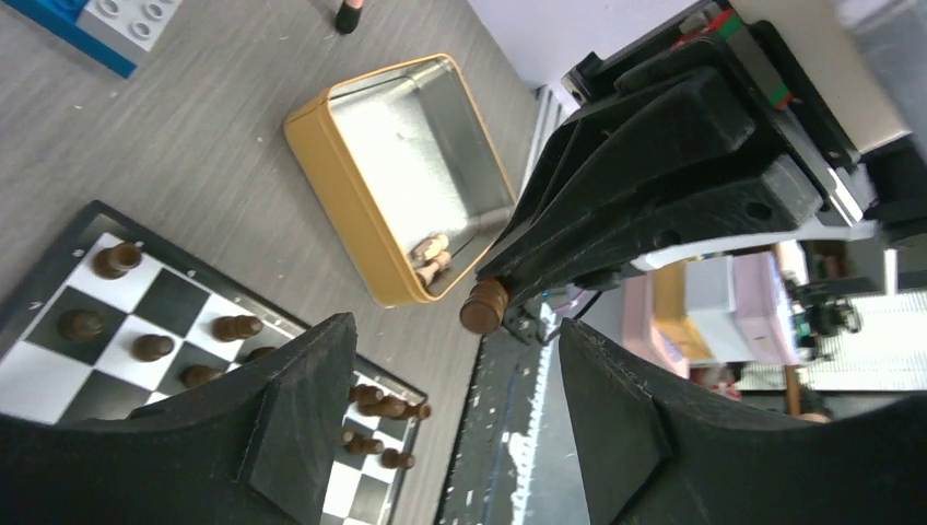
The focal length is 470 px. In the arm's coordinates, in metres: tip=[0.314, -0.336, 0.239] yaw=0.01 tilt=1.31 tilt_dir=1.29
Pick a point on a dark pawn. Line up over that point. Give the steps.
Dark pawn: at (82, 325)
Going straight down, the gripper lands at: (195, 367)
Gap right in the image ≈ -0.065 m
Gap up in the image ≈ 0.015 m
Image right, in the arm's axes = (cos(yaw), sin(yaw)) = (cos(0.01), sin(0.01)) = (1.000, 0.010)
Image up, in the arm's axes = (-sin(yaw), cos(yaw)) = (-0.010, 1.000)
Move = gap right * image right + gap up * image up = -0.065 * (1.000, 0.010) + 0.015 * (-0.010, 1.000) = (-0.065, 0.014) m
New position = tip + move = (0.314, -0.336) + (-0.065, 0.014) = (0.249, -0.322) m
Distance to move = sqrt((-0.065)^2 + 0.014^2) = 0.066 m
Lined up before moving (within 0.02 m)? 0.066 >= 0.02, so no
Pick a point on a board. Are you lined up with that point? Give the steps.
Board: at (72, 382)
Going straight down, the gripper lands at: (195, 367)
Gap right in the image ≈ -0.062 m
Gap up in the image ≈ -0.012 m
Image right, in the arm's axes = (cos(yaw), sin(yaw)) = (cos(0.01), sin(0.01)) = (1.000, 0.010)
Image up, in the arm's axes = (-sin(yaw), cos(yaw)) = (-0.010, 1.000)
Move = gap right * image right + gap up * image up = -0.062 * (1.000, 0.010) + (-0.012) * (-0.010, 1.000) = (-0.062, -0.013) m
New position = tip + move = (0.314, -0.336) + (-0.062, -0.013) = (0.252, -0.349) m
Distance to move = sqrt((-0.062)^2 + (-0.013)^2) = 0.063 m
Lined up (within 0.02 m)? 0.063 >= 0.02, so no
